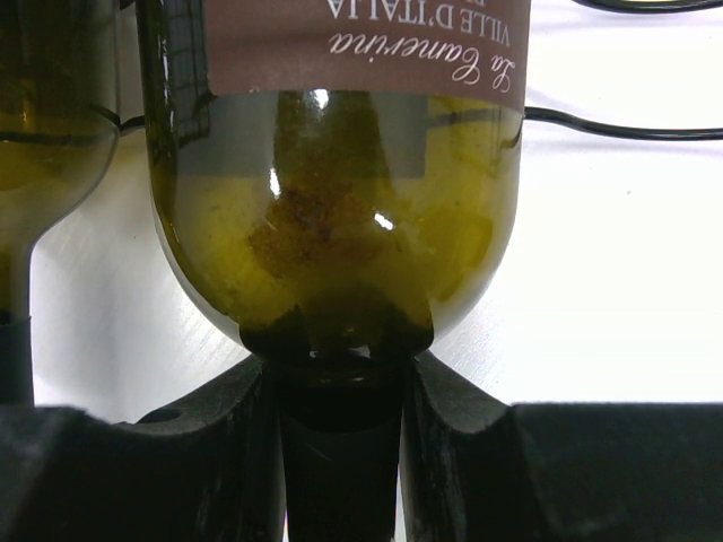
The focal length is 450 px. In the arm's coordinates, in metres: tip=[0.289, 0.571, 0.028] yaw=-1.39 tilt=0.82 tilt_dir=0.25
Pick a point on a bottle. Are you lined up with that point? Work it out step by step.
Bottle: at (59, 78)
Spot straight below the gripper: (346, 332)
Gap right in the image ≈ -0.056 m
Gap up in the image ≈ 0.066 m
Image right, in the arm's axes = (cos(yaw), sin(yaw)) = (cos(-1.39), sin(-1.39)) = (0.180, -0.984)
Image up, in the arm's axes = (-sin(yaw), cos(yaw)) = (0.984, 0.180)
Move = gap right × image right + gap up × image up = -0.056 × (0.180, -0.984) + 0.066 × (0.984, 0.180) = (0.055, 0.067) m
Goal = tip + move = (0.289, 0.571) + (0.055, 0.067) = (0.344, 0.638) m
Length of the move = √(0.055² + 0.067²) = 0.087 m
Lined up (within 0.02 m)? 0.087 ≥ 0.02, so no
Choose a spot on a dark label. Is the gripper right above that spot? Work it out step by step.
Dark label: at (447, 47)
Spot straight below the gripper: (346, 332)
Gap right in the image ≈ 0.028 m
Gap up in the image ≈ 0.062 m
Image right, in the arm's axes = (cos(yaw), sin(yaw)) = (cos(-1.39), sin(-1.39)) = (0.180, -0.984)
Image up, in the arm's axes = (-sin(yaw), cos(yaw)) = (0.984, 0.180)
Move = gap right × image right + gap up × image up = 0.028 × (0.180, -0.984) + 0.062 × (0.984, 0.180) = (0.066, -0.016) m
Goal = tip + move = (0.289, 0.571) + (0.066, -0.016) = (0.355, 0.555) m
Length of the move = √(0.066² + (-0.016)²) = 0.068 m
Lined up (within 0.02 m)? 0.068 ≥ 0.02, so no
